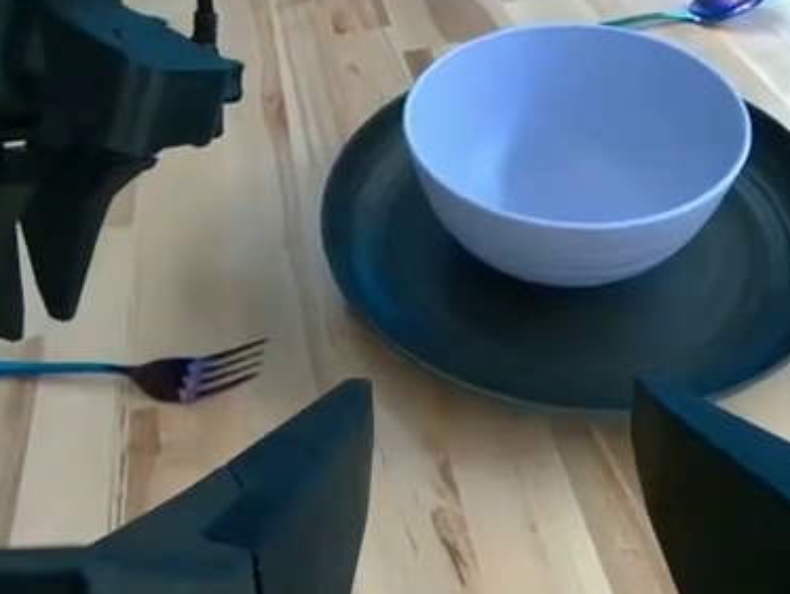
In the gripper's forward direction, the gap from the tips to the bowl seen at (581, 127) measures 284 millimeters.
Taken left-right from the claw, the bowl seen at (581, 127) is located 62 millimeters to the right.
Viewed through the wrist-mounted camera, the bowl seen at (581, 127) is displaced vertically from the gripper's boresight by 7 millimeters up.
